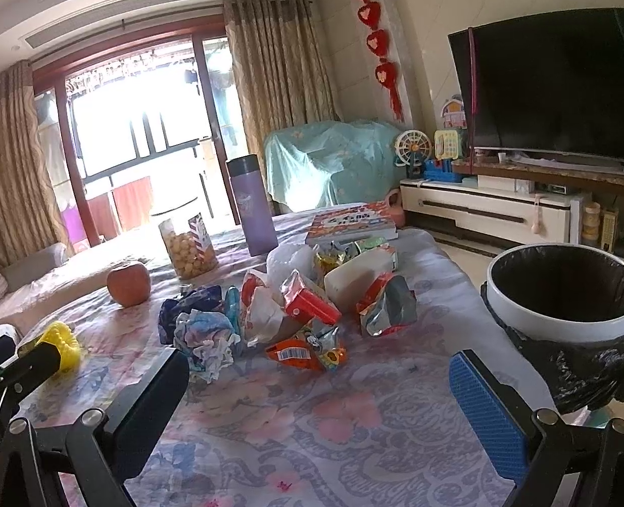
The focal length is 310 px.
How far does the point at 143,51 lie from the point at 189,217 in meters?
2.671

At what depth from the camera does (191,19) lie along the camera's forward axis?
76.55 inches

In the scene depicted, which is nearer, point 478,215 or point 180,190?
point 478,215

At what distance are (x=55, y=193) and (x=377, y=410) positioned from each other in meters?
2.962

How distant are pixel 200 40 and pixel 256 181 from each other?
245.0cm

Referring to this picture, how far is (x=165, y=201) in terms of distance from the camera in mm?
3254

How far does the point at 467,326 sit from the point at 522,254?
164 mm

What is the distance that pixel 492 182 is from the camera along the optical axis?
4.422 ft

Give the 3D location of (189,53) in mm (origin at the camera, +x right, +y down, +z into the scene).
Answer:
(-1259, -2053, 2545)

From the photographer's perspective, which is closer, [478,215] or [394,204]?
[478,215]

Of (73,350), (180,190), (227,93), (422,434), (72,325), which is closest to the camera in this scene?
(422,434)

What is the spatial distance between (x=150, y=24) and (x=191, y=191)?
2040 mm

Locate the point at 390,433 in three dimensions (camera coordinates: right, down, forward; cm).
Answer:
(5.5, 12.5, 18.8)

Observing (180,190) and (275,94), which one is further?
(180,190)

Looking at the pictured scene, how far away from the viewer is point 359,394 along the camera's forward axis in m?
0.233

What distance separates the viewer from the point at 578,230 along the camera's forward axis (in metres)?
0.964

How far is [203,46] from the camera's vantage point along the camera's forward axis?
2.137 metres

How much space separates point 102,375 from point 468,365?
1.369 ft

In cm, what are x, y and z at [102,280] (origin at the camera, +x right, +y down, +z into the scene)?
(-99.2, 11.9, 124.1)

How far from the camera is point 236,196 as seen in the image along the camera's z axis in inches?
22.57

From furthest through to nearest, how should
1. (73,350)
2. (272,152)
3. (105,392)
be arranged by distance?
(272,152), (73,350), (105,392)

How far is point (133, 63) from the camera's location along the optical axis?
2187 mm

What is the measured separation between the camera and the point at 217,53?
2.504m
